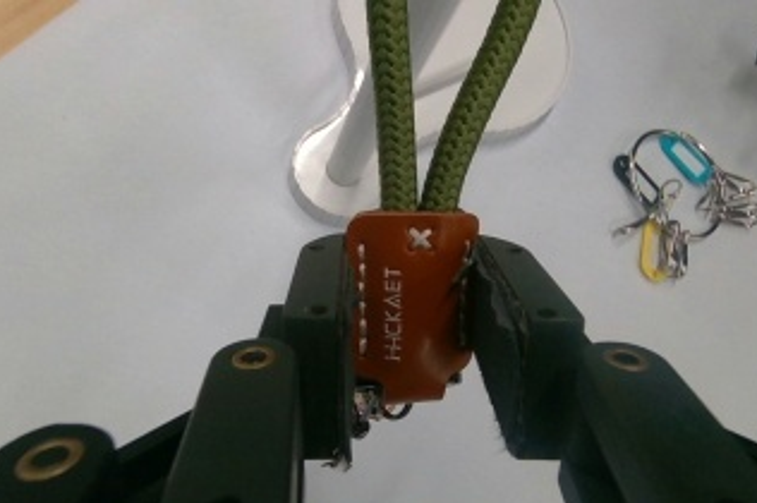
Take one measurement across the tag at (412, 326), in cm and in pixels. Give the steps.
Actual span ≈ 3.9 cm
Endpoints: (412, 211), (412, 401)
Span in pixels = 401 - 211 = 190 px
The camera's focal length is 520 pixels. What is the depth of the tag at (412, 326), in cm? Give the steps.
Distance = focal length * actual span / span in pixels = 520 * 3.9 / 190 = 10.7 cm
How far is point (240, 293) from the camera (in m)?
0.273
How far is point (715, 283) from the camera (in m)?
0.371
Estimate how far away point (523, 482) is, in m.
0.295
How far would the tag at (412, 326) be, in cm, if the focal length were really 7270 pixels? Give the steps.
Distance = focal length * actual span / span in pixels = 7270 * 3.9 / 190 = 149.2 cm
